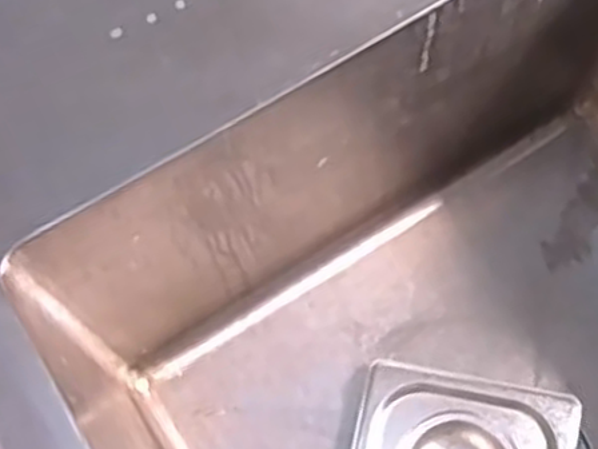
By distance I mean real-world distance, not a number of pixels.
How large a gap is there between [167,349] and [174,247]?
0.180 m

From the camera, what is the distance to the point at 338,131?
657 mm

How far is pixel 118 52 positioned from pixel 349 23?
0.147 metres

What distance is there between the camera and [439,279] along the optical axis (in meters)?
0.836

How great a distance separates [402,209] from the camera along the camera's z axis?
0.855 meters

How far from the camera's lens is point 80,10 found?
0.608 m

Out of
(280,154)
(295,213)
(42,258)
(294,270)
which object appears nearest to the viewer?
(42,258)

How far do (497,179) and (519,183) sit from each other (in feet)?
0.072

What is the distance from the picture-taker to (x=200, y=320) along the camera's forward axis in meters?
0.810

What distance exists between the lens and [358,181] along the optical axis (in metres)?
0.768

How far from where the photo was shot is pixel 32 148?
57.2 cm

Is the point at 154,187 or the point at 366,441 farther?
the point at 366,441

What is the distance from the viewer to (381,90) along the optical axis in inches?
25.25

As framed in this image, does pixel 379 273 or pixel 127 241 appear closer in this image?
pixel 127 241

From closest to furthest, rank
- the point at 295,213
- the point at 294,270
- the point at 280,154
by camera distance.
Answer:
1. the point at 280,154
2. the point at 295,213
3. the point at 294,270

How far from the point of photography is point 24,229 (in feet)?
1.773

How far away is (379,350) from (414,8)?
34.7 cm

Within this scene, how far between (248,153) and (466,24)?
17.3cm

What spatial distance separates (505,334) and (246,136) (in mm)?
362

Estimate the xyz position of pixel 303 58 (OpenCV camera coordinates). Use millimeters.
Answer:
(3, -101, 569)

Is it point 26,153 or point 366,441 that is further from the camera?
point 366,441

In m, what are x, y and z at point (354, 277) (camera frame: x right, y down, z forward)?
(0.051, 0.048, 0.838)

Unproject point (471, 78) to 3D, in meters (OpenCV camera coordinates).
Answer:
(0.136, -0.115, 0.726)
